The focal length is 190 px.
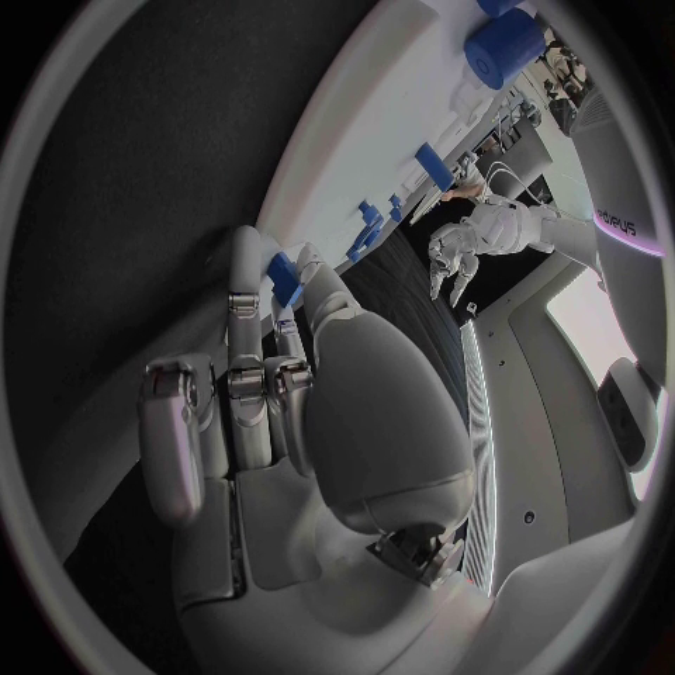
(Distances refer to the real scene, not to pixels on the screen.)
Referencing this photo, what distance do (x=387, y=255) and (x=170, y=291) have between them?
6.092ft

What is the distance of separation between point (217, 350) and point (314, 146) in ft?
0.492

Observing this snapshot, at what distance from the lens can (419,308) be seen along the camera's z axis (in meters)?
1.705

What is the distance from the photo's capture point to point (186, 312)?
87 mm

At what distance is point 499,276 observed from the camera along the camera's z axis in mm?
2295

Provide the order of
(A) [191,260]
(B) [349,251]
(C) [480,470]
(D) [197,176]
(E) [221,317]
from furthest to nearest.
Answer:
1. (C) [480,470]
2. (B) [349,251]
3. (E) [221,317]
4. (A) [191,260]
5. (D) [197,176]

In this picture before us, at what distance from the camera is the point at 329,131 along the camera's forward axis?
2.18 inches

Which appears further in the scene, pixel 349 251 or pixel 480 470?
pixel 480 470

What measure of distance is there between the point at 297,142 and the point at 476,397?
2360 millimetres

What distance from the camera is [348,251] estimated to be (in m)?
0.290

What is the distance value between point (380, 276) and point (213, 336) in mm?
1388

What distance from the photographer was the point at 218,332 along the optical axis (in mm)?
134

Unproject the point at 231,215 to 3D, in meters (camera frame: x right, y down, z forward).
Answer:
(-0.046, -0.044, 0.072)

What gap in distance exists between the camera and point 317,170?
67mm

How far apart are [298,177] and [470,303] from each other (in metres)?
3.620

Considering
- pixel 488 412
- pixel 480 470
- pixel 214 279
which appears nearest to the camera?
pixel 214 279

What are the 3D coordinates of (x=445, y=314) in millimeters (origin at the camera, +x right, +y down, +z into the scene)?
(1589, -266, 2378)

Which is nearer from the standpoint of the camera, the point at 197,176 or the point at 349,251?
the point at 197,176

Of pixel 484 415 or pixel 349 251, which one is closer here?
pixel 349 251

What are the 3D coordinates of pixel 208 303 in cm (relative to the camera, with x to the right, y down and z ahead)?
(-7.5, -1.7, 10.0)

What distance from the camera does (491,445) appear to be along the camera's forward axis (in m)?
1.188

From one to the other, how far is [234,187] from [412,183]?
0.273m

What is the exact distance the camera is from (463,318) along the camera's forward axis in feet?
9.427
